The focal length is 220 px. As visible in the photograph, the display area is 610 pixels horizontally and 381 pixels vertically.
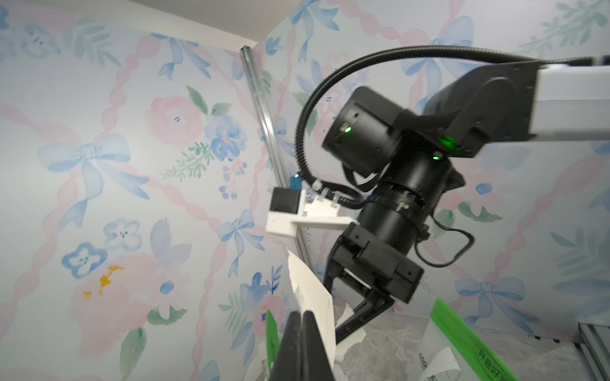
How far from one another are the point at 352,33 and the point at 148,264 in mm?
752

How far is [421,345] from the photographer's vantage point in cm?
32.7

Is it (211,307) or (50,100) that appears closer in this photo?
(50,100)

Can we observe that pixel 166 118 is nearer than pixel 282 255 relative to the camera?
Yes

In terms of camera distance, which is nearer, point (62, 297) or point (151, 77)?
point (62, 297)

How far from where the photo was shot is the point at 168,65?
612 millimetres

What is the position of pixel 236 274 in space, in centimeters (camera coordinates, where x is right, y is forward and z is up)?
(-21.0, 67.3, -24.2)

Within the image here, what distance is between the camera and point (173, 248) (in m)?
0.551

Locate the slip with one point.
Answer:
[312, 293]

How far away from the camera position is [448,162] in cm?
21.2

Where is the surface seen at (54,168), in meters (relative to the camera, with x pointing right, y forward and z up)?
(-0.481, 0.417, 0.039)

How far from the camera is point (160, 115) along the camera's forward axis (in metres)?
0.578

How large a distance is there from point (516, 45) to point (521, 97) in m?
0.417

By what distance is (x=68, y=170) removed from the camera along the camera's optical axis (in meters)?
0.431

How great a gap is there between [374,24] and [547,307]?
765 mm

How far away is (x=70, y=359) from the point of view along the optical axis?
1.282 ft

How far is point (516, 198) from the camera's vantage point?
0.505m

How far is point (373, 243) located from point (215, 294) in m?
0.585
